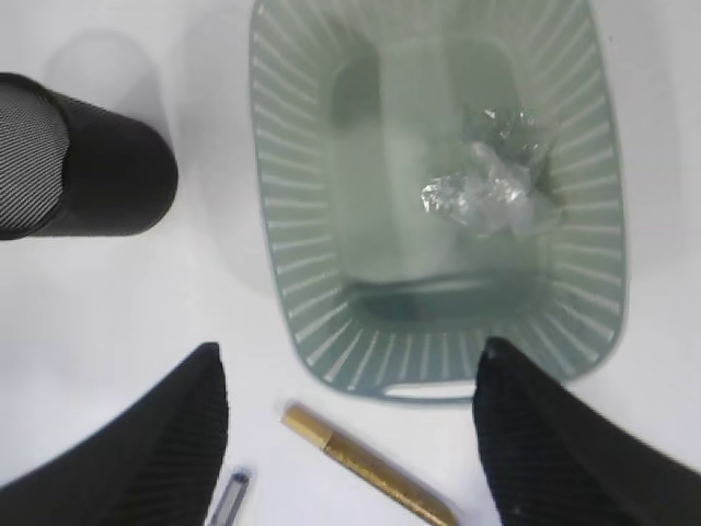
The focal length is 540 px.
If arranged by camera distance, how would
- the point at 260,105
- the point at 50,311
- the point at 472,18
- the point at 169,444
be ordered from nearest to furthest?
the point at 169,444
the point at 260,105
the point at 472,18
the point at 50,311

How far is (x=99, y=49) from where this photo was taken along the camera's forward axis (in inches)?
14.23

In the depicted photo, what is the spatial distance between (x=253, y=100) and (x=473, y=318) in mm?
178

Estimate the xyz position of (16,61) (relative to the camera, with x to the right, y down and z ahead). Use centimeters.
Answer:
(-23.2, -12.5, 37.3)

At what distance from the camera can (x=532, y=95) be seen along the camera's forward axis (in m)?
0.31

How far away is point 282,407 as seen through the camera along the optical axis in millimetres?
349

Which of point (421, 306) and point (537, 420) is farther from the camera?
point (421, 306)

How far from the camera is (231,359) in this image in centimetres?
35.4

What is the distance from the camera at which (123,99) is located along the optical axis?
1.181 ft

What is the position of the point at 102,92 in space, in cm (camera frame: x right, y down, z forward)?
(-16.8, -10.1, 36.3)

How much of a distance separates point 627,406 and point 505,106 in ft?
0.61

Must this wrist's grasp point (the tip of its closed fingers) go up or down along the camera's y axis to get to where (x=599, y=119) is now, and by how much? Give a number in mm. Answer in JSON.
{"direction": "up", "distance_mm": 81}

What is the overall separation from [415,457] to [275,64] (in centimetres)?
24.6

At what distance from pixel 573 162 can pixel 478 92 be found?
0.07 m

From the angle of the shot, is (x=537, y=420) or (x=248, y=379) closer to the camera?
(x=537, y=420)

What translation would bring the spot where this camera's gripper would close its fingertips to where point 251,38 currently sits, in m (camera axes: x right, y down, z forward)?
(-0.047, -0.122, 0.136)

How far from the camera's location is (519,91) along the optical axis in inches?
12.34

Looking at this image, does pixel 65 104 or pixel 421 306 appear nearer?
pixel 65 104

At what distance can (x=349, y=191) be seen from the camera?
0.34 meters

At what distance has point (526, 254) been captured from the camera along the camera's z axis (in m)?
0.32

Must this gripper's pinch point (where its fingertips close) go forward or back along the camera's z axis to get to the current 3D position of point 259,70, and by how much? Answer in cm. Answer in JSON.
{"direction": "forward", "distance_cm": 14.2}

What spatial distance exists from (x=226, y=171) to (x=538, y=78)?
0.647 ft

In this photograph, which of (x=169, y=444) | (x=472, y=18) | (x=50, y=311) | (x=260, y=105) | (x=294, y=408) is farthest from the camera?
(x=50, y=311)

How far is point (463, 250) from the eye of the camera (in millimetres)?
324

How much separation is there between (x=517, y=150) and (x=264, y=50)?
15.3 centimetres

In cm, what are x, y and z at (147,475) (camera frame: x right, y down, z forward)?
(-2.9, 3.2, 7.6)

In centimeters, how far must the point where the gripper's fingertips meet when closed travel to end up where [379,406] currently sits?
23.1
